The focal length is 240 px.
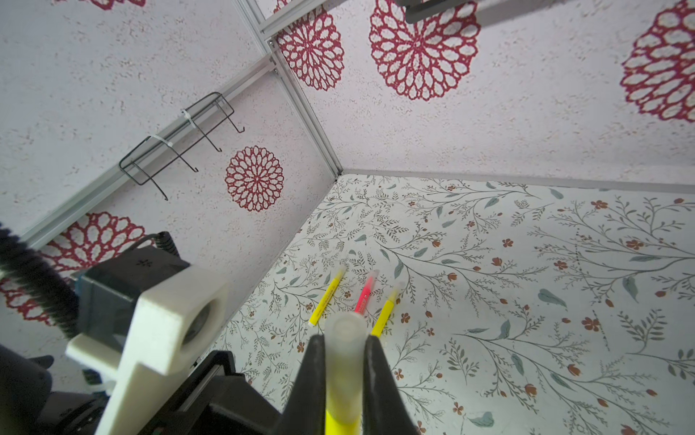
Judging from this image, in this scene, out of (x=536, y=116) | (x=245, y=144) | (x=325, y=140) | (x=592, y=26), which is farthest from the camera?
(x=325, y=140)

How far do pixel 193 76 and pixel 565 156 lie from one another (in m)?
0.778

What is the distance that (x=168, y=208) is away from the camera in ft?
1.783

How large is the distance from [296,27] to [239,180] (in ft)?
1.242

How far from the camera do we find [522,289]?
1.186 ft

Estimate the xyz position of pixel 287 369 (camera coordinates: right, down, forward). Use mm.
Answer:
(-106, 272, 447)

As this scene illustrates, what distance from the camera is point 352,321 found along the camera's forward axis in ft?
0.287

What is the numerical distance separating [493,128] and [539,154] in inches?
3.77

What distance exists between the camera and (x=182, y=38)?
20.60 inches

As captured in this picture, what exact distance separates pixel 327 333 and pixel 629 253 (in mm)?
467

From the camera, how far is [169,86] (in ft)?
1.701

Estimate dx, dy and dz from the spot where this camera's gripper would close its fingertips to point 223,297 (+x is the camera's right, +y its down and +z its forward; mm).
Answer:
(-58, -12, 22)

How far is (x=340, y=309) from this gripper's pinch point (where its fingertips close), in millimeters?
408

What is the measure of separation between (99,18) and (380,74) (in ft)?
1.746

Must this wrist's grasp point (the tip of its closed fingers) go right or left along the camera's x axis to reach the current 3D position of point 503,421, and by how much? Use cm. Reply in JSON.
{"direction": "right", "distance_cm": 18.7}

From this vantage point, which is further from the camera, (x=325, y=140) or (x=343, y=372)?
(x=325, y=140)

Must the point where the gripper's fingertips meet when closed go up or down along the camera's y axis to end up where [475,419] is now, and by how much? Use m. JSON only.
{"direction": "down", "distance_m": 0.187}

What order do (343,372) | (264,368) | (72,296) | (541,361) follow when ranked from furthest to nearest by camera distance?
(264,368) → (541,361) → (72,296) → (343,372)

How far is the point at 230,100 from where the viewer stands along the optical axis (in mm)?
602

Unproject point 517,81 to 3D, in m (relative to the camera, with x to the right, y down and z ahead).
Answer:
(0.292, -0.205, 0.410)

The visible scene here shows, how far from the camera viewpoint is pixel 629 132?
0.376 m

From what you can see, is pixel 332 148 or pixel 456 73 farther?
pixel 332 148

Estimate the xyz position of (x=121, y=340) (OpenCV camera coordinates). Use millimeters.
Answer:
(-90, 48, 97)

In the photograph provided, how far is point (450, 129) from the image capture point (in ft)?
1.771

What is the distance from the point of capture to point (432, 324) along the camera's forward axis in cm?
38.6

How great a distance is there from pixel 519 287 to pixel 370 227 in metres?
0.310

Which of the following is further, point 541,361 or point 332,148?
point 332,148
